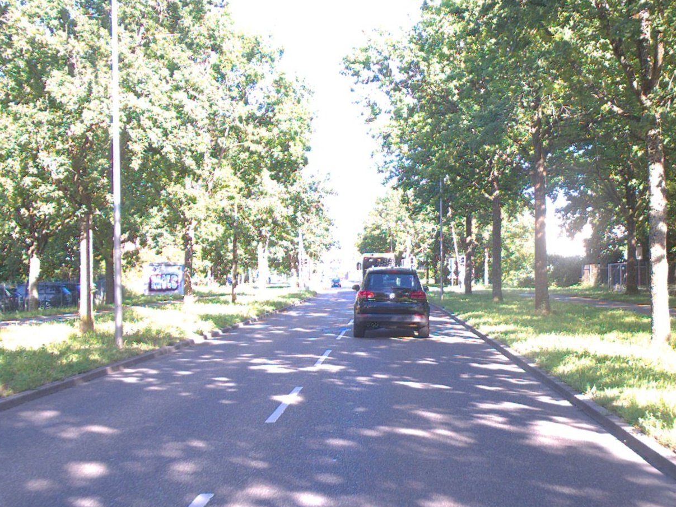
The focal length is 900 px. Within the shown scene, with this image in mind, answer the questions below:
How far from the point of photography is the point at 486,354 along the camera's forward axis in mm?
17069

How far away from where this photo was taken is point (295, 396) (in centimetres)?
1145

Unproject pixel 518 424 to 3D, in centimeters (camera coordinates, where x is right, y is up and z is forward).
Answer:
(183, -166, 902)

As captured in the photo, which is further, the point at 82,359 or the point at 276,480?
the point at 82,359

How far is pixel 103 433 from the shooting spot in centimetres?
918

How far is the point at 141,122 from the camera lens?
2037 centimetres

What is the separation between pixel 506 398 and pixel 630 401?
1.87 meters

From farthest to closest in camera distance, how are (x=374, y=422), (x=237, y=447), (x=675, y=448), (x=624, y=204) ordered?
1. (x=624, y=204)
2. (x=374, y=422)
3. (x=237, y=447)
4. (x=675, y=448)

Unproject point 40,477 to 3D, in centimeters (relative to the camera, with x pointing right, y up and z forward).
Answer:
(-231, -167, 730)

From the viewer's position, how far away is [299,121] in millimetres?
37200

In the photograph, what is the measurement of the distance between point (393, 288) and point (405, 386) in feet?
27.9

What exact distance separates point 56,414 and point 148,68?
41.8 feet

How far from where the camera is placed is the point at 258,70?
3234 cm

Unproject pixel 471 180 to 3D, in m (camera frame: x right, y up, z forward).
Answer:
(6.12, 3.19, 41.01)

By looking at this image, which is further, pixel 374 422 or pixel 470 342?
pixel 470 342

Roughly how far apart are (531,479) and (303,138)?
2846 cm

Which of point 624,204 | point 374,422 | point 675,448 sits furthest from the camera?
point 624,204

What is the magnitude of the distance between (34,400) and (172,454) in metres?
5.11

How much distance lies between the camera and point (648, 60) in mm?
16198

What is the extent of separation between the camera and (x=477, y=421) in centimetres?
937

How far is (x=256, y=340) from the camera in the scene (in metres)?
21.6

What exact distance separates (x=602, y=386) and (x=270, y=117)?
26404mm

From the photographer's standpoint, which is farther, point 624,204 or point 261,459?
point 624,204
